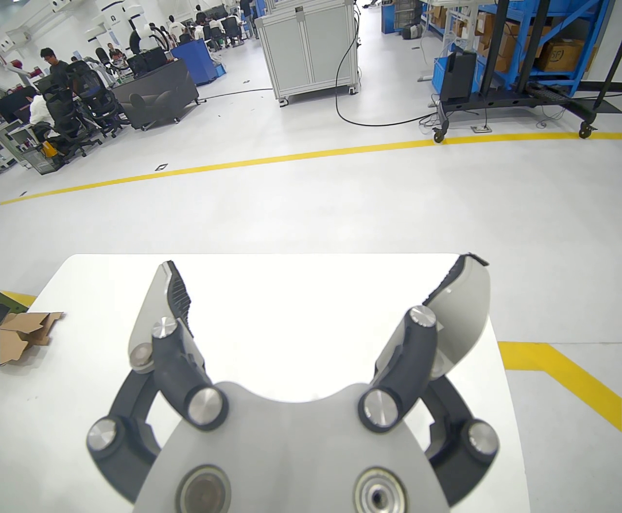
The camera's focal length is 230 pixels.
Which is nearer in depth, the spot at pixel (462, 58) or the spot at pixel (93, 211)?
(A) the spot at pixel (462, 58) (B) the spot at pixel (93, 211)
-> A
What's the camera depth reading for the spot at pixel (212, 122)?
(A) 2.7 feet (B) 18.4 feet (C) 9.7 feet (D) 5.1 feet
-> C
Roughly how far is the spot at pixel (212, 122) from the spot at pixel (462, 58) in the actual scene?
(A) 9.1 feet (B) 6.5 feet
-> A
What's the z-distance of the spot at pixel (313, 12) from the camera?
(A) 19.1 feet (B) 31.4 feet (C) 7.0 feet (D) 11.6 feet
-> C
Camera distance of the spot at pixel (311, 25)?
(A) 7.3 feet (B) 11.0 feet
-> A
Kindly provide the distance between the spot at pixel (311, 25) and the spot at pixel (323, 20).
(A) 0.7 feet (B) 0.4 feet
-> B
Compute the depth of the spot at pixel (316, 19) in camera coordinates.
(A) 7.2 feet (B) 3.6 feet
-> A
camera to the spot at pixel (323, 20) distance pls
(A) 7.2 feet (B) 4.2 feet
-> A
